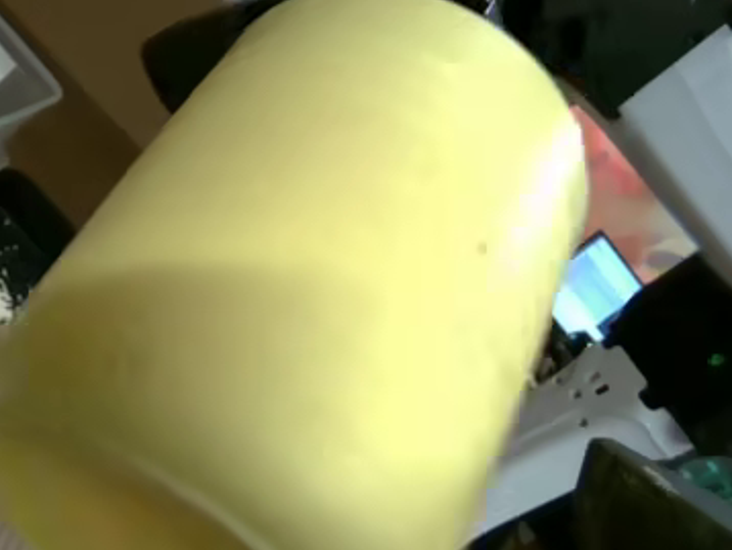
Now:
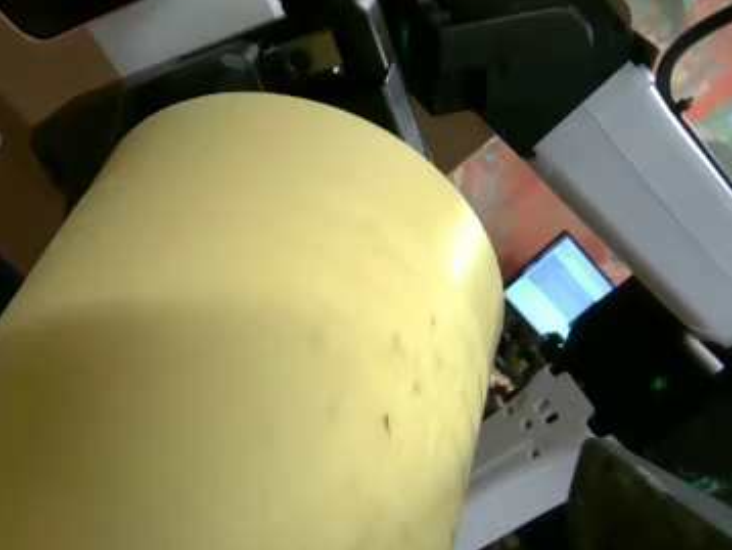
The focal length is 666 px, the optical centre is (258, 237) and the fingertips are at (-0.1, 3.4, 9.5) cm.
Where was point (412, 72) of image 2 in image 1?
[509, 18]
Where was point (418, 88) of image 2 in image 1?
[516, 30]
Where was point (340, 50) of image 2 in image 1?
out of view
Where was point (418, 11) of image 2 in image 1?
out of view
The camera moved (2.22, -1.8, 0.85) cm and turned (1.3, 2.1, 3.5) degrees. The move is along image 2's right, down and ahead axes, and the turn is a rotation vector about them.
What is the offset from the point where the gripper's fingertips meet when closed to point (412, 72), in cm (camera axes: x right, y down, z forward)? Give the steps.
Match in image 1: (509, 18)
Lens distortion: small
Corrected for the turn = (509, 18) rotated by (-1.3, -2.1, -3.5) degrees = (467, 23)
Shift in x = 467 - 412 = 55 px
Pixels from centre = 467 - 258 = 209 px
Depth = (focal length · move right - pixels from centre · move ahead) / shift = (666 · 2.22 - 209 · 0.85) / 55 = (1478.52 - 177.65) / 55 = 1300.87 / 55 = 23.7 cm
Right of the camera = (x - centre x) · depth / focal length = (412 - 258) · 23.7 / 666 = 5.5 cm
Down from the camera = (y - centre y) · depth / focal length = (72 - 237) · 23.7 / 666 = -5.9 cm
From the fingertips = (right, down, depth) - fingertips = (5.5, -5.9, 23.7) - (-0.1, 3.4, 9.5) = (5.6, -9.3, 14.2) cm
Would the fingertips close on that exact spot? no
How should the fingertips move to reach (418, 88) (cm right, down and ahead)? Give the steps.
Match in image 1: (516, 30)
Lens distortion: small
Corrected for the turn = (516, 30) rotated by (-1.3, -2.1, -3.5) degrees = (474, 35)
Shift in x = 474 - 418 = 56 px
Pixels from centre = 474 - 258 = 216 px
Depth = (focal length · move right - pixels from centre · move ahead) / shift = (666 · 2.22 - 216 · 0.85) / 56 = (1478.52 - 183.6) / 56 = 1294.92 / 56 = 23.1 cm
Right of the camera = (x - centre x) · depth / focal length = (418 - 258) · 23.1 / 666 = 5.5 cm
Down from the camera = (y - centre y) · depth / focal length = (88 - 237) · 23.1 / 666 = -5.2 cm
From the fingertips = (right, down, depth) - fingertips = (5.5, -5.2, 23.1) - (-0.1, 3.4, 9.5) = (5.6, -8.6, 13.6) cm
Would the fingertips close on that exact spot? no
